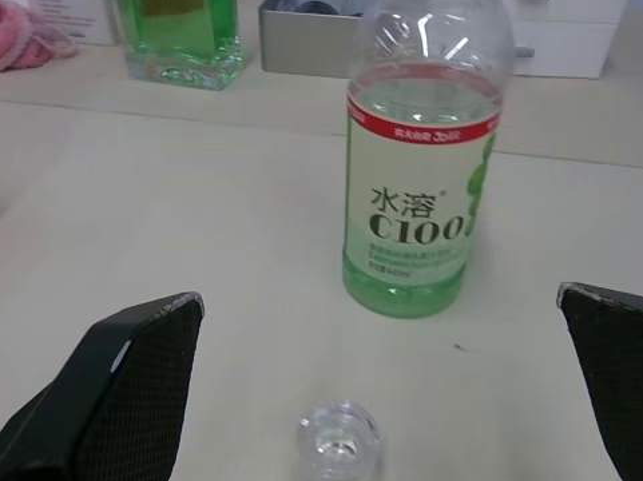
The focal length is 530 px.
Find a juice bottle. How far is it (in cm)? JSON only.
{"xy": [419, 179], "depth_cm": 21.0}
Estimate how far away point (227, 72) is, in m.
0.450
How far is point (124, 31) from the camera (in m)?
0.436
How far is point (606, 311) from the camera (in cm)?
8.7
